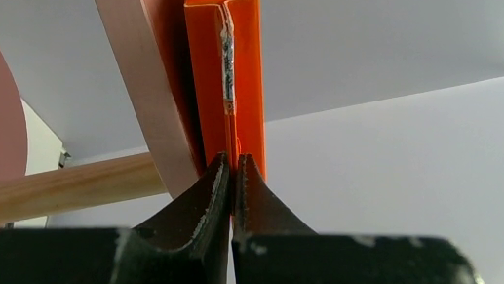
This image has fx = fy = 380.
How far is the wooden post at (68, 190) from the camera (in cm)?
25.0
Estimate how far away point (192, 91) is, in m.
0.169
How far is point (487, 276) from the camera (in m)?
0.548
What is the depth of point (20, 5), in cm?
51.9
